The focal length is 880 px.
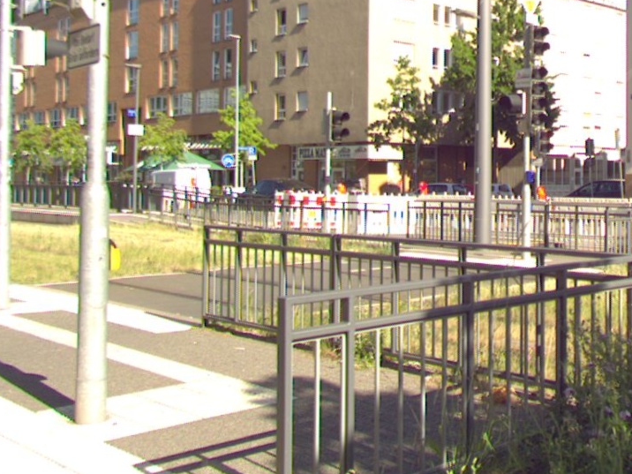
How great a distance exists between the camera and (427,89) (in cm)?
5397

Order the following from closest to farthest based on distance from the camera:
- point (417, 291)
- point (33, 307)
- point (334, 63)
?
point (33, 307), point (417, 291), point (334, 63)

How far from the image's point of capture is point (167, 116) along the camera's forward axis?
72.0m

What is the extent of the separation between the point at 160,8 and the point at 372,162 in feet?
91.5

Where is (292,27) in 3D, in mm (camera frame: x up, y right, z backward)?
(13055, -1459, -57093)

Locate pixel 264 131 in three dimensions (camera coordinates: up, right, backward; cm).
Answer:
(688, -326, -5989)

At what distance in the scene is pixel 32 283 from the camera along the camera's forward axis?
1342cm

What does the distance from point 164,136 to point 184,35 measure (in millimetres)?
13598

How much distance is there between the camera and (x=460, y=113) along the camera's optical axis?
54.0 meters

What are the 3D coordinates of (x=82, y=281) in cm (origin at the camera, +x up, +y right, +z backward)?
(-57, -321, -1361)

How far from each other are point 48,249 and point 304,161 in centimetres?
3789

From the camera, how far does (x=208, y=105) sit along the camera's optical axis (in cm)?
6937

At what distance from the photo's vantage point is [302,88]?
56.3m

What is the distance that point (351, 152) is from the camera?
5292 cm

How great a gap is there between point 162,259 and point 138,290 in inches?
154

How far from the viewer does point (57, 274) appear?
551 inches

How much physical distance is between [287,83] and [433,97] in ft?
31.0

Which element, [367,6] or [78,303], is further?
[367,6]

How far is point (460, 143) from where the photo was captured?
2118 inches

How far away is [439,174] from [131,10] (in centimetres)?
3702

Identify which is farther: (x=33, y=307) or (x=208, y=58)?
(x=208, y=58)

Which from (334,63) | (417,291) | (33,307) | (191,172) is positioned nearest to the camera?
(33,307)

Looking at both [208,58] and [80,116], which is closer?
[208,58]
